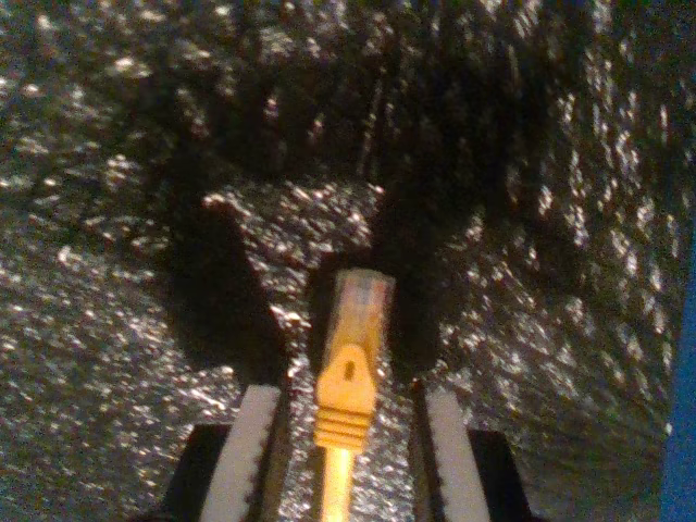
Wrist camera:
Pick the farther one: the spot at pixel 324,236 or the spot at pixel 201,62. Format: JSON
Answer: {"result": "spot at pixel 324,236"}
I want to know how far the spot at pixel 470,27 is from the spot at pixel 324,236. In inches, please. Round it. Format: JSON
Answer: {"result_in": 2}
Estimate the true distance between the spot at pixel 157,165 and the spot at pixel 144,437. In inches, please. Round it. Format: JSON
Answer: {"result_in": 3}
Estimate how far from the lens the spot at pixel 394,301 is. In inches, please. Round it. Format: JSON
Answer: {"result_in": 6}
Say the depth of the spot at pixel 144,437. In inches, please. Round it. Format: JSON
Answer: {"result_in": 6}
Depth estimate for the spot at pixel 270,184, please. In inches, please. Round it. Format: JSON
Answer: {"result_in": 5}
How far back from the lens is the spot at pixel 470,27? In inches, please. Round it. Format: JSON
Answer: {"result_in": 5}
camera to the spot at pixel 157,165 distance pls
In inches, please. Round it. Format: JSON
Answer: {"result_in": 5}
